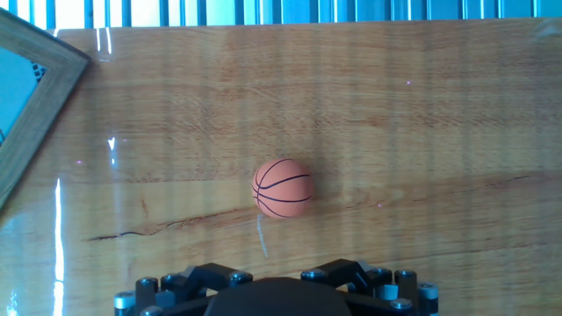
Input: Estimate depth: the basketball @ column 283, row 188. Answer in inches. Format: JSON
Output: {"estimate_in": 14.4}
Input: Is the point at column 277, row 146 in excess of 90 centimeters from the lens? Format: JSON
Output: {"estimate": false}
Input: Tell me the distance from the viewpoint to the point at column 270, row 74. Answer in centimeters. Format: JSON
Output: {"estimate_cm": 42.4}
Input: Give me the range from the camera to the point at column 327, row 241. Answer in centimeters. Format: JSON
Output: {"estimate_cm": 42.4}
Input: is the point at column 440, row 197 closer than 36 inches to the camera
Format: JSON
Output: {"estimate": true}
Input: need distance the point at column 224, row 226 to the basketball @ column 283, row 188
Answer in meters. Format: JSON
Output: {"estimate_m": 0.096}
